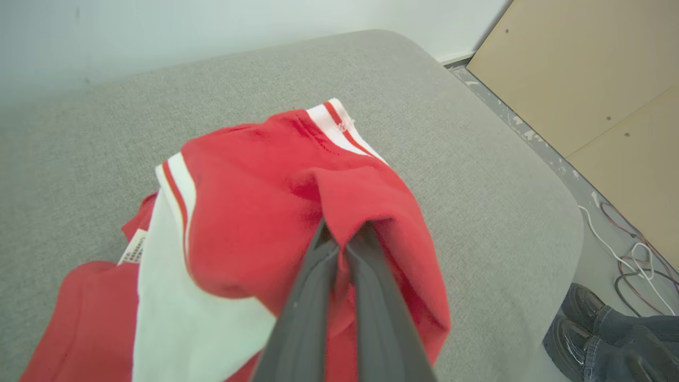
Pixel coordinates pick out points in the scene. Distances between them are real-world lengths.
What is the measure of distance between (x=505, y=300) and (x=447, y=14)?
0.86 metres

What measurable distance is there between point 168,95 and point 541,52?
119.0 centimetres

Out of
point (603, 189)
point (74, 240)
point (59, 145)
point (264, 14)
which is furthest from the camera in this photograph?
point (603, 189)

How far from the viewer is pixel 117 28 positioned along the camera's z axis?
33.7 centimetres

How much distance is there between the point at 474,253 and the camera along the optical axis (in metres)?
0.27

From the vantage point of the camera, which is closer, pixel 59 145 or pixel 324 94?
pixel 59 145

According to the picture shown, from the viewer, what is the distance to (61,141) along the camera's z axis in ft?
0.68

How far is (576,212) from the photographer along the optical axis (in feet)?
1.20

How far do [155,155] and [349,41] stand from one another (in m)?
0.34

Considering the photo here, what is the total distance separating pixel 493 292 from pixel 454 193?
0.367 ft

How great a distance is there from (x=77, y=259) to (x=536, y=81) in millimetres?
1317

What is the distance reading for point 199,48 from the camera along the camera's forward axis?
428 mm

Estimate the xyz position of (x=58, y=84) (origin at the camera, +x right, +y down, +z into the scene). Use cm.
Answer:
(-39.7, -16.8, 33.7)

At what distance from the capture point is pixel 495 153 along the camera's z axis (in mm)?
363

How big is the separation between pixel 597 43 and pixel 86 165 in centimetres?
126.4

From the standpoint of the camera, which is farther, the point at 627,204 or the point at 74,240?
the point at 627,204

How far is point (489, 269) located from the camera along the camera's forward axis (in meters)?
0.27

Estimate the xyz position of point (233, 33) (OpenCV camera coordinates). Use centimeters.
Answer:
(-18.8, -30.0, 44.5)

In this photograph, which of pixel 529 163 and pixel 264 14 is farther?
pixel 264 14

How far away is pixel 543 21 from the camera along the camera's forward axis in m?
0.85

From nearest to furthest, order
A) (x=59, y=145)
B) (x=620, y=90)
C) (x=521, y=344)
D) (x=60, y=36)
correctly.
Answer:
1. (x=59, y=145)
2. (x=521, y=344)
3. (x=60, y=36)
4. (x=620, y=90)

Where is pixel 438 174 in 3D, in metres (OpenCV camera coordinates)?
(0.116, -0.034, 0.304)

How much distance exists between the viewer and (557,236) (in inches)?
12.89
